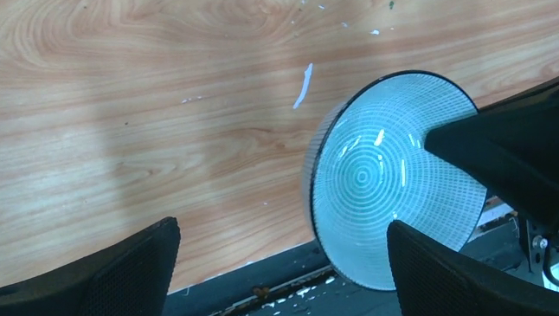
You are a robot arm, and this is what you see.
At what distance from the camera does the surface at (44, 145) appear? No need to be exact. 21 cm
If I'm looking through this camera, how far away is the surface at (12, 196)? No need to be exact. 21 cm
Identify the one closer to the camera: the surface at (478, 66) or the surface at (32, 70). the surface at (32, 70)
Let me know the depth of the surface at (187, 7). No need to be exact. 23 cm
